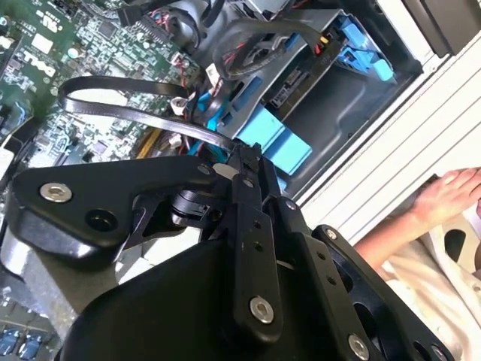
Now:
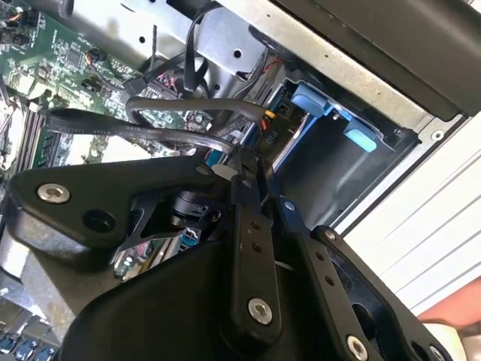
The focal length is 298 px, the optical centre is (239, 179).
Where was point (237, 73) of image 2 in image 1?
[264, 11]
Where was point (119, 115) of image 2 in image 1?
[93, 49]
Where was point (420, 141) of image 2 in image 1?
[423, 72]
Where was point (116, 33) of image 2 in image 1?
out of view
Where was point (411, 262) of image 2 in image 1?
[339, 211]
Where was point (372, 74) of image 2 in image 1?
[408, 12]
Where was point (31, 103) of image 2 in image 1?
out of view
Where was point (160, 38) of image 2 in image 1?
out of view
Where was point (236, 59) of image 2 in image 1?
out of view
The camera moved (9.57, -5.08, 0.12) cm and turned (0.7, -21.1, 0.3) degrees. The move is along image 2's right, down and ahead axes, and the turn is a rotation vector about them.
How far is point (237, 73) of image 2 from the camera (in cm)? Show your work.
Same point in image 1: (264, 11)
Lens distortion: small
Corrected for the turn = (264, 11) rotated by (-0.7, 21.1, -0.3) degrees = (382, -2)
Parallax in x = 382 - 237 = 145 px
Pixels from centre = 382 - 239 = 143 px
Depth = (focal length × move right - pixels from centre × move ahead) / parallax = (298 × 9.57 - 143 × 0.12) / 145 = (2851.86 - 17.16) / 145 = 2834.7 / 145 = 19.5 cm
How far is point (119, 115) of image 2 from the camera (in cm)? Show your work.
Same point in image 1: (93, 49)
Lens distortion: small
Corrected for the turn = (93, 49) rotated by (-0.7, 21.1, -0.3) degrees = (213, 66)
Parallax in x = 213 - 119 = 94 px
Pixels from centre = 213 - 239 = -26 px
Depth = (focal length × move right - pixels from centre × move ahead) / parallax = (298 × 9.57 - (-26) × 0.12) / 94 = (2851.86 - (-3.12)) / 94 = 2854.98 / 94 = 30.4 cm
